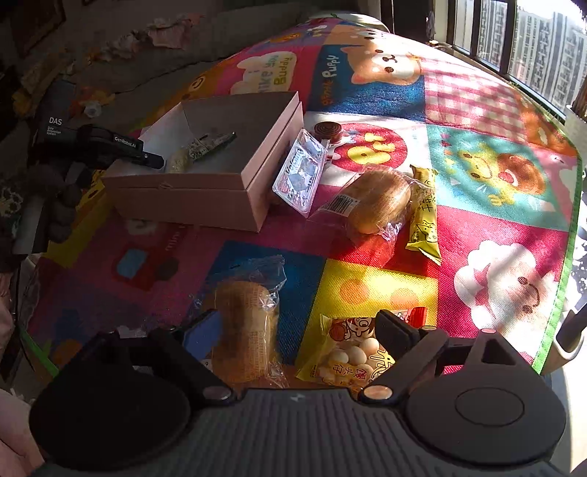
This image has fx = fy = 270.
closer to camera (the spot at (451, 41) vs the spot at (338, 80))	the spot at (338, 80)
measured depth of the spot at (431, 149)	13.0 inches
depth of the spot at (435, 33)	98.7 inches
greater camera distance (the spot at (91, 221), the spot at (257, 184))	the spot at (91, 221)
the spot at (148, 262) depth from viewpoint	10.0 inches
